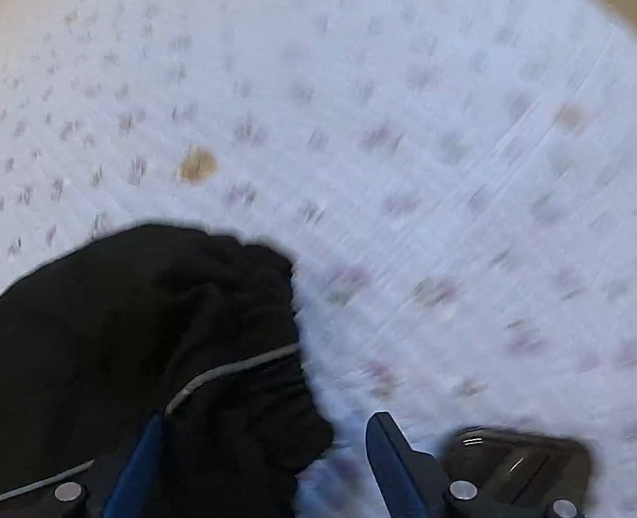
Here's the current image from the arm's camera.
Point (413, 498) and point (563, 231): distance?
1. 49 cm
2. 27 cm
3. 15 cm
4. 87 cm
Answer: 3. 15 cm
Give the depth of point (332, 408) relative to the camera.
1. 13 cm
2. 6 cm
3. 29 cm
Answer: 1. 13 cm
Estimate depth: point (290, 328).
1. 3 cm
2. 13 cm
3. 7 cm
4. 2 cm
Answer: 2. 13 cm
What distance is point (256, 514) from the camera at?
1. 3 cm
2. 7 cm
3. 5 cm
4. 11 cm
Answer: 4. 11 cm
What's the depth of point (384, 353) in this frame?
1. 8 cm
2. 14 cm
Answer: 2. 14 cm
Depth to point (476, 296), please.
1. 30 cm
2. 8 cm
3. 15 cm
4. 4 cm
Answer: 3. 15 cm
Is point (413, 498) at a shallower depth than point (563, 231)?
1. No
2. Yes
Answer: 2. Yes
